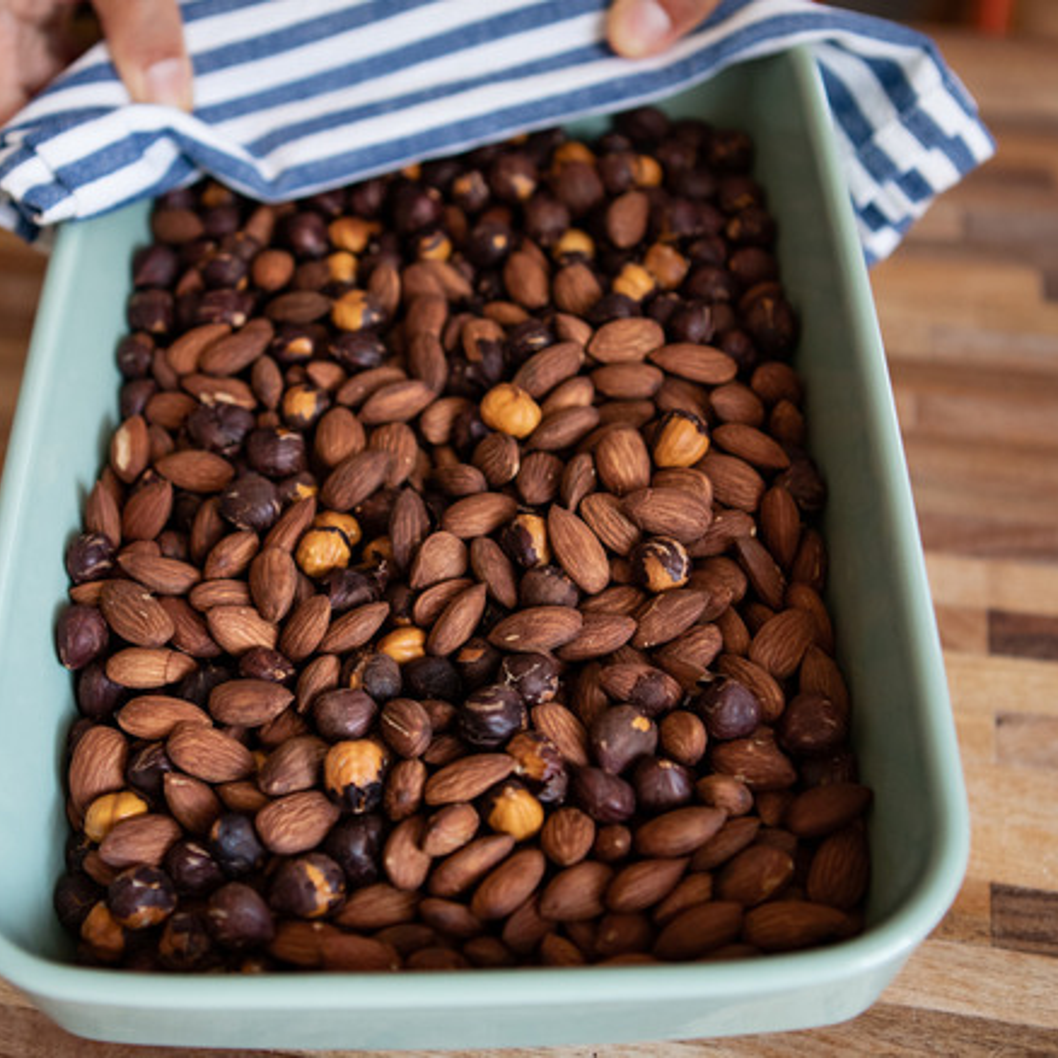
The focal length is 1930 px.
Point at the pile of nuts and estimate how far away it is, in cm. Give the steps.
Pixel: (462, 580)
Endpoints: (353, 965), (621, 117)
Apparent span = sqrt((621 - 353)^2 + (965 - 117)^2) = 889 px
Actual span: about 22.7 cm
Depth = focal length * actual span / apparent span = 1930 * 22.7 / 889 = 49.3 cm
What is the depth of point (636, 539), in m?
0.50
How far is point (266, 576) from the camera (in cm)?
49.4
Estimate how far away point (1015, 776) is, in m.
0.52
